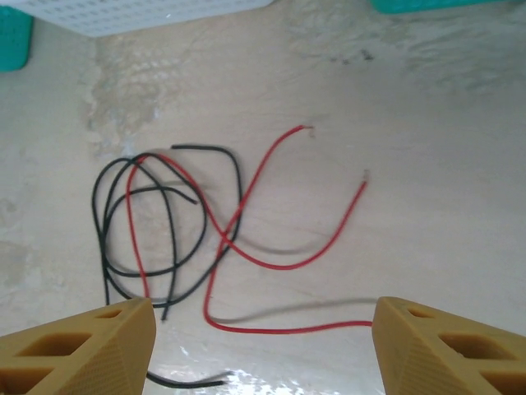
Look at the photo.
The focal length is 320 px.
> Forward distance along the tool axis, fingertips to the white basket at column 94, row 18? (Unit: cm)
23.3 cm forward.
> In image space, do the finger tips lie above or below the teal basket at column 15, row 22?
The finger tips appear below the teal basket at column 15, row 22 in the image.
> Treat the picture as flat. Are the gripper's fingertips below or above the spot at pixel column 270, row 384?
In the picture, the gripper's fingertips are above the spot at pixel column 270, row 384.
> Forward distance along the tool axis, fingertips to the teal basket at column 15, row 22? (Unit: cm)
30.5 cm forward.
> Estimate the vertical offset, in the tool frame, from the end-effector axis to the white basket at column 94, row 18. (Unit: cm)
Shift 8.4 cm up.
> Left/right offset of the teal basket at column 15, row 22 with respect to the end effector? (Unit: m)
Roughly 0.258 m left.
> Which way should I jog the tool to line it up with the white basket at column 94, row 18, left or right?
Left.
